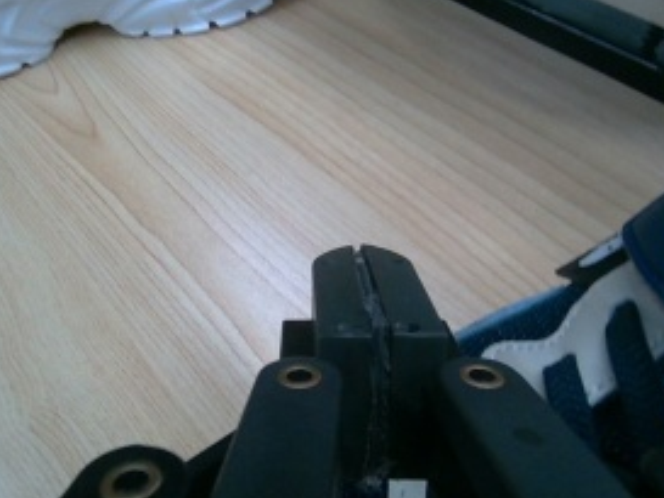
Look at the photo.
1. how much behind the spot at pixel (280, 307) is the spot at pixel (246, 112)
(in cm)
Just about 5.3 centimetres.
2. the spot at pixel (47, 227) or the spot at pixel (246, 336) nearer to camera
That would be the spot at pixel (246, 336).
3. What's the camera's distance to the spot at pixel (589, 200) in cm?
About 20.0 centimetres.
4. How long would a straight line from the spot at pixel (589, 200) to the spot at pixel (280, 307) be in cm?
~12.1 centimetres
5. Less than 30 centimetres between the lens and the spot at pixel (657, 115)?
yes
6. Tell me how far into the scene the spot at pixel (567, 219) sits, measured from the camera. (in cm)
19.5 centimetres or so.
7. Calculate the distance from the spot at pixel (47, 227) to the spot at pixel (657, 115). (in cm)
Best guess: 25.0 centimetres.
